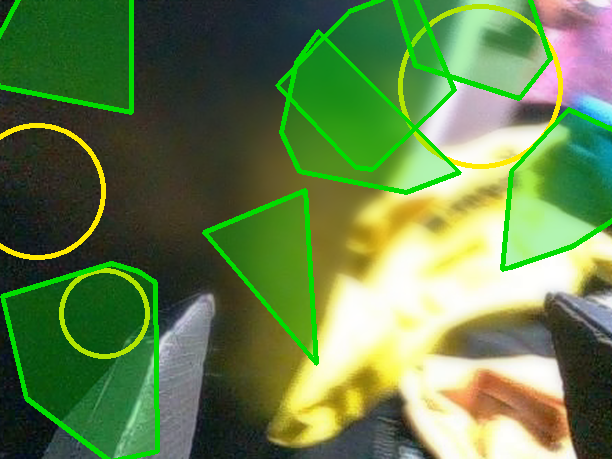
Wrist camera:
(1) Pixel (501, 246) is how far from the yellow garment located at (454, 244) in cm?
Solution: 2.7cm.
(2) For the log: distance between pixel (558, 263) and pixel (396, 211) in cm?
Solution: 9.5cm.
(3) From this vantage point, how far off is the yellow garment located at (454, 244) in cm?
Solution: 33.6cm.
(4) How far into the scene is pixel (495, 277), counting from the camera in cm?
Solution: 30.5cm.
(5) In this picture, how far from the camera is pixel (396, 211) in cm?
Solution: 34.1cm.
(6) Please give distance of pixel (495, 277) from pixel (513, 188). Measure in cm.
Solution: 6.5cm.
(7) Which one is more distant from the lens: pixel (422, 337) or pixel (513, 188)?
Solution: Pixel (513, 188).
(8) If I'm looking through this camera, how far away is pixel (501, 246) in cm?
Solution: 32.2cm.
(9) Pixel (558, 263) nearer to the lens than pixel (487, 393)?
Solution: No.
